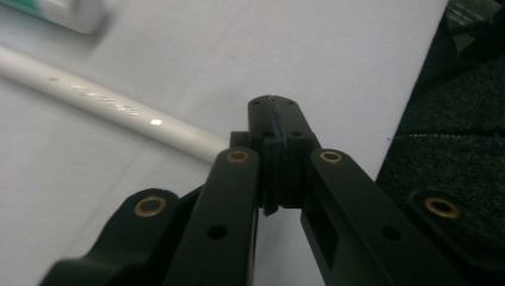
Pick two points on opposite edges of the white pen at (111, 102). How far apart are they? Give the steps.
Physical span ~ 1.3 cm
Edge pixels: (105, 118), (115, 93)
Span in pixels = sqrt((115 - 105)**2 + (118 - 93)**2) = 27 px
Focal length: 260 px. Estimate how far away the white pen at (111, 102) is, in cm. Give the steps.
Distance = focal length * physical span / span in pixels = 260 * 1.3 / 27 = 12.5 cm
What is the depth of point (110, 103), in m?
0.123
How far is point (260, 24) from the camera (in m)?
0.147
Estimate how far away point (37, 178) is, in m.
0.112
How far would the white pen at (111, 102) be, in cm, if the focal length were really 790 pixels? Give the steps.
Distance = focal length * physical span / span in pixels = 790 * 1.3 / 27 = 38.0 cm
